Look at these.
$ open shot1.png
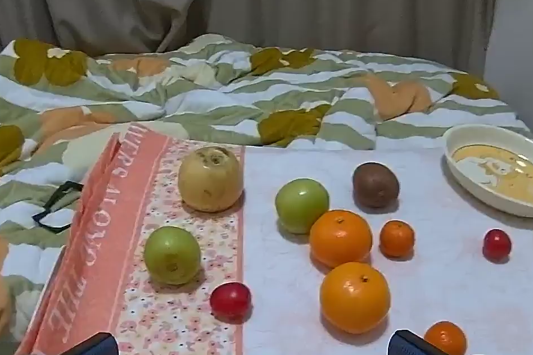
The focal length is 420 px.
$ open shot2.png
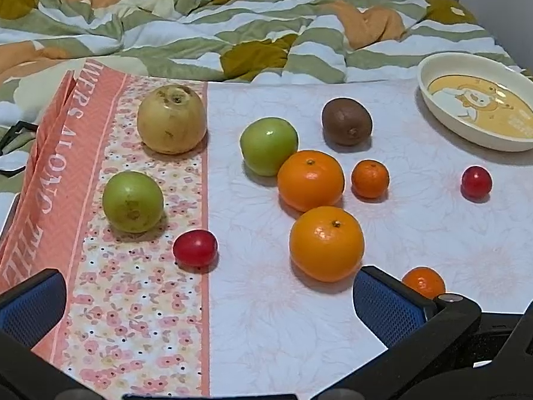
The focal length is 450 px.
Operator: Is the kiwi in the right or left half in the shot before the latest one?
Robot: right
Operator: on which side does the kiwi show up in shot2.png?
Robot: right
